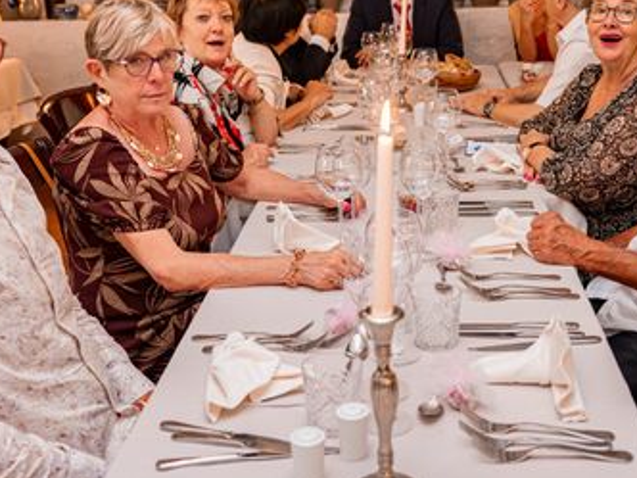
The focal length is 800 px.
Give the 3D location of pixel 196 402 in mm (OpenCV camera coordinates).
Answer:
(-201, 270, 1406)

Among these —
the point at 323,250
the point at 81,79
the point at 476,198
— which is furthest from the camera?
the point at 81,79

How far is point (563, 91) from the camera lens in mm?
3168

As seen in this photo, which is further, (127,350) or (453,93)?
(453,93)

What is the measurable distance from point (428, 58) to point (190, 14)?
109 centimetres

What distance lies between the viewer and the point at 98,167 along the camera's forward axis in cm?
190

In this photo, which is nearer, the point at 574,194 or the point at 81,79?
the point at 574,194

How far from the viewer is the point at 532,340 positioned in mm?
1512

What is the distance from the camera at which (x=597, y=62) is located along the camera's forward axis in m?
3.06

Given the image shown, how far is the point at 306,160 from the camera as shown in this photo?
2981 mm

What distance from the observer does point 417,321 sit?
4.90 feet

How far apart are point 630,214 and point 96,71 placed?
1638 mm

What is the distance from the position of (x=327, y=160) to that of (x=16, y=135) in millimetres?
3973

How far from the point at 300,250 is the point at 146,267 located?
0.36 m

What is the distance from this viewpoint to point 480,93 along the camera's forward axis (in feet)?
12.9

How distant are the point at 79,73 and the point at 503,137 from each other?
4890mm

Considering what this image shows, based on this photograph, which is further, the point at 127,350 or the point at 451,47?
the point at 451,47

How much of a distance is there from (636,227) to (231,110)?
1.58 m

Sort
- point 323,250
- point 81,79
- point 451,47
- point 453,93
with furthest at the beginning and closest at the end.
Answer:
1. point 81,79
2. point 451,47
3. point 453,93
4. point 323,250

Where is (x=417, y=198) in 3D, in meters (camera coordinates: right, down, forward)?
(0.25, -0.10, 1.98)

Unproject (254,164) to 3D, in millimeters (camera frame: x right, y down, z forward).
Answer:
(-218, -260, 2765)

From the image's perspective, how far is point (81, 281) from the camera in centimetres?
207

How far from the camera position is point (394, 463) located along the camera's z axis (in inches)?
46.7
